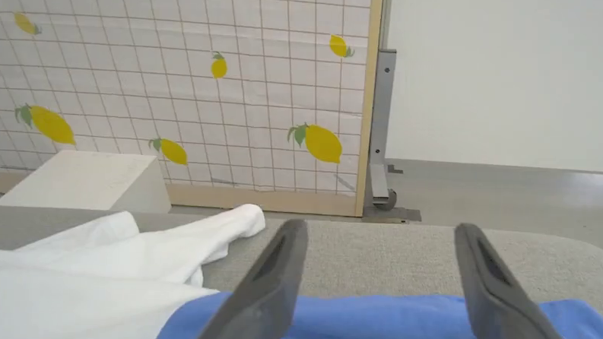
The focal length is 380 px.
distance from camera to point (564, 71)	84 cm
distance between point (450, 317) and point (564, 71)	89 cm
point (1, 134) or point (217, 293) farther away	point (1, 134)
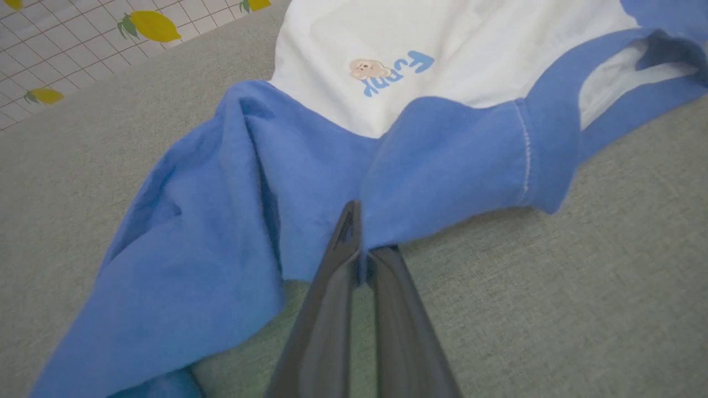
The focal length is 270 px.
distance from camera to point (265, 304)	11 cm
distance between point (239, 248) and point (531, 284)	13 cm
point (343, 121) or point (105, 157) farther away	point (105, 157)
